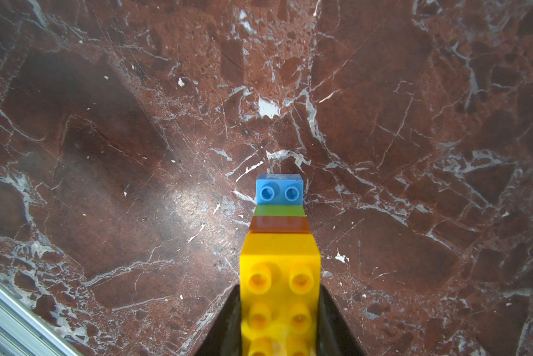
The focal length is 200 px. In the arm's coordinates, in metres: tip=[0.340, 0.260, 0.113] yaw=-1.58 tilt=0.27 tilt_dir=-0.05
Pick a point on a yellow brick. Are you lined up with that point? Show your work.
Yellow brick: at (279, 260)
Spot straight below the gripper: (278, 293)
Offset right in the picture ≈ 0.000 m
Offset up in the picture ≈ 0.024 m
Picture right, in the arm's axes = (cos(yaw), sin(yaw)) = (cos(-1.58), sin(-1.58)) = (-0.009, -1.000)
Picture up, in the arm's axes = (-sin(yaw), cos(yaw)) = (1.000, -0.009)
Move = offset right × picture right + offset up × picture up = 0.000 × (-0.009, -1.000) + 0.024 × (1.000, -0.009) = (0.024, 0.000) m
Target = tip + move = (0.340, 0.260) + (0.024, 0.000) = (0.364, 0.260) m
Distance to move = √(0.024² + 0.000²) = 0.024 m
Lined up (within 0.02 m)? 0.024 ≥ 0.02, so no
